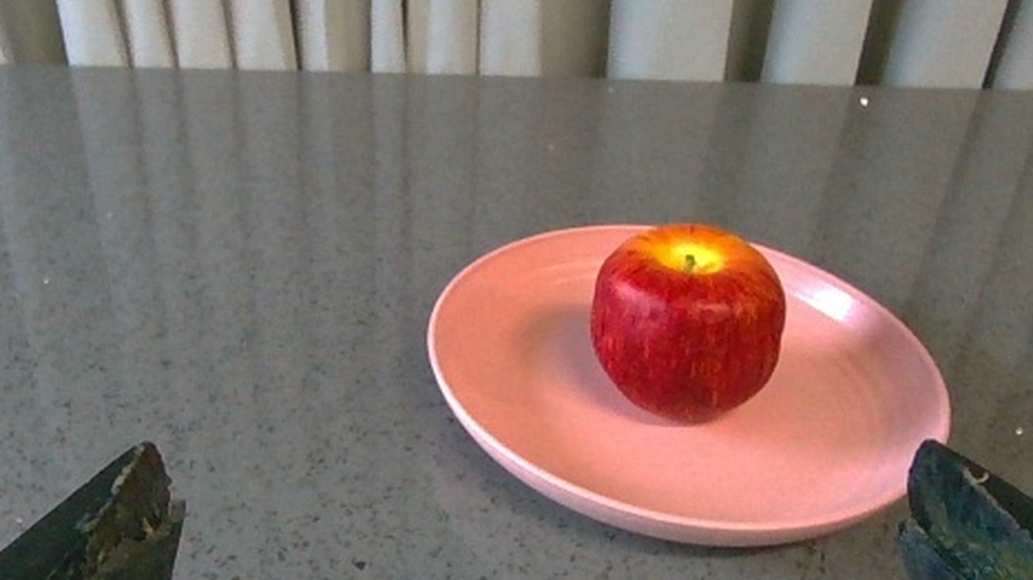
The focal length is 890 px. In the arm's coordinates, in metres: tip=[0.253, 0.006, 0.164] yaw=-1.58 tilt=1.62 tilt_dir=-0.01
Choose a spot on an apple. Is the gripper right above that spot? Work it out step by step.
Apple: pixel (689, 319)
Where the gripper would land: below the picture
Error right in the picture: about 0.078 m
Error up in the picture: about 0.180 m
Picture right, in the arm's axes = (cos(yaw), sin(yaw)) = (cos(-1.58), sin(-1.58)) = (-0.009, -1.000)
Picture up, in the arm's axes = (-sin(yaw), cos(yaw)) = (1.000, -0.009)
Move = error right * picture right + error up * picture up = 0.078 * (-0.009, -1.000) + 0.180 * (1.000, -0.009) = (0.179, -0.080) m
Target = tip + move = (0.253, 0.006) + (0.179, -0.080) = (0.432, -0.074) m
Length of the move = sqrt(0.179^2 + (-0.080)^2) = 0.196 m
Lined up (within 0.02 m)? 0.196 >= 0.02, so no
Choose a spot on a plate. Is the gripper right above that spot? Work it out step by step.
Plate: pixel (512, 392)
Where the gripper would land: below the picture
Error right in the picture: about 0.023 m
Error up in the picture: about 0.208 m
Picture right, in the arm's axes = (cos(yaw), sin(yaw)) = (cos(-1.58), sin(-1.58)) = (-0.009, -1.000)
Picture up, in the arm's axes = (-sin(yaw), cos(yaw)) = (1.000, -0.009)
Move = error right * picture right + error up * picture up = 0.023 * (-0.009, -1.000) + 0.208 * (1.000, -0.009) = (0.208, -0.025) m
Target = tip + move = (0.253, 0.006) + (0.208, -0.025) = (0.461, -0.019) m
Length of the move = sqrt(0.208^2 + (-0.025)^2) = 0.209 m
Lined up (within 0.02 m)? 0.209 >= 0.02, so no
